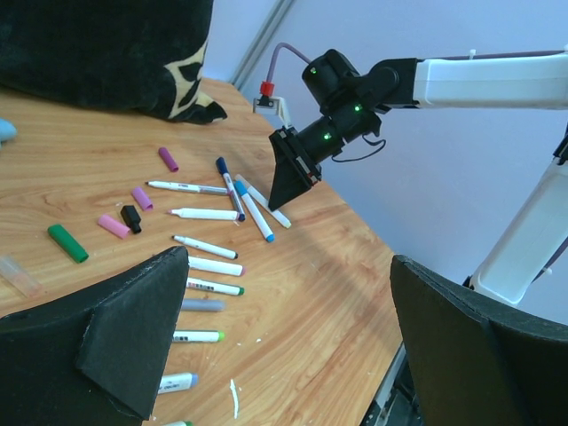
[INFO] the purple cap near 142,198-pixel 58,224 closer to camera: Pixel 58,224.
[INFO] spatial distance the green plastic cap near 67,242 to the small black cap near 131,218: 7.2 centimeters.
[INFO] closest to lens, the pink cap near 114,226 or pixel 377,54: The pink cap near 114,226.
[INFO] the small black cap near 131,218 observed depth: 37.1 centimeters.
[INFO] distance from camera to pixel 368,399: 40.9 centimeters.
[INFO] distance camera to the green plastic cap near 67,242: 31.0 centimeters.
